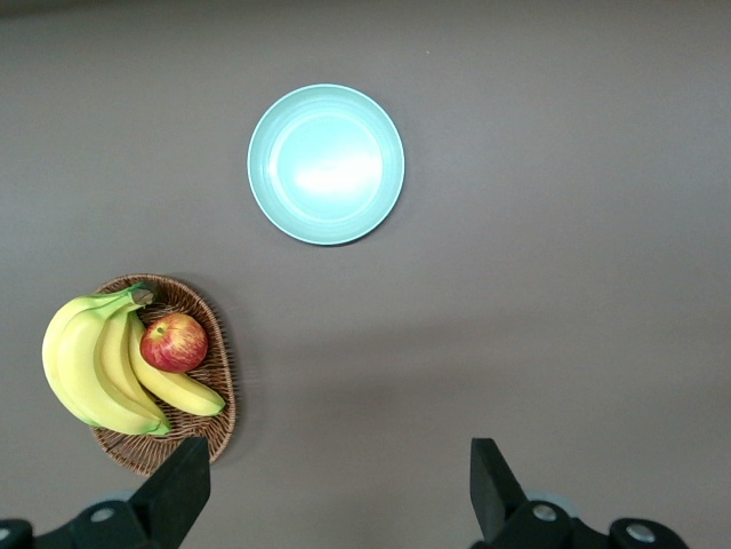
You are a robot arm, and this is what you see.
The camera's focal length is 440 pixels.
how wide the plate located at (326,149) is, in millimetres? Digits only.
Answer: 198
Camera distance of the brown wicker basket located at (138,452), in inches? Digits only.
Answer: 24
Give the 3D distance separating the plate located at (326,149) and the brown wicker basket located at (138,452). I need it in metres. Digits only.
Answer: 0.48
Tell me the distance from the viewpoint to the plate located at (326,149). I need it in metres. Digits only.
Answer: 0.57
